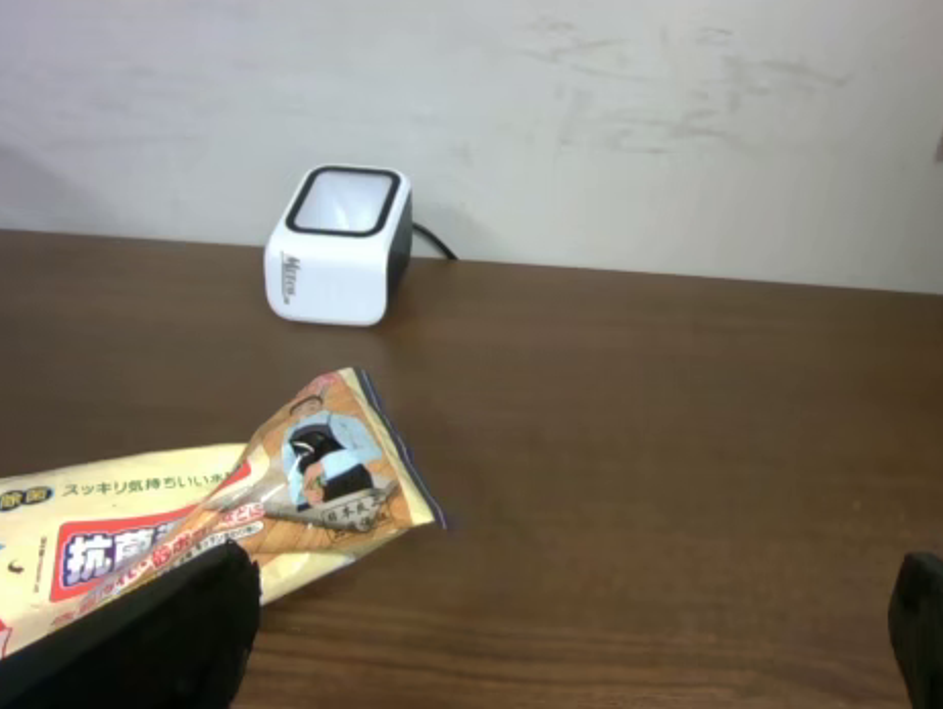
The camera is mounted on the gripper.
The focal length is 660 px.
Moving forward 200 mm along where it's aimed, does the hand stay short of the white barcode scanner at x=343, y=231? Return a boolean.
True
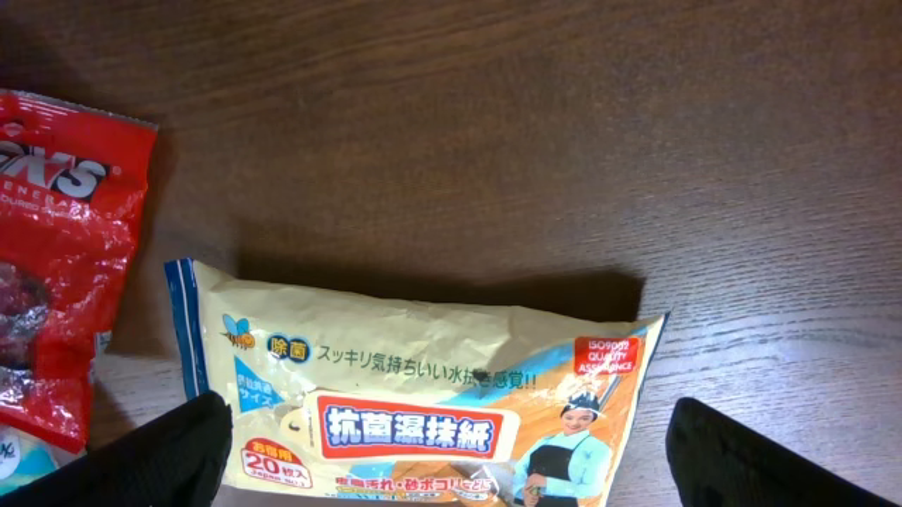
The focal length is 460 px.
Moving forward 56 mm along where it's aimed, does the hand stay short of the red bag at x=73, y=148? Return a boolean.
True
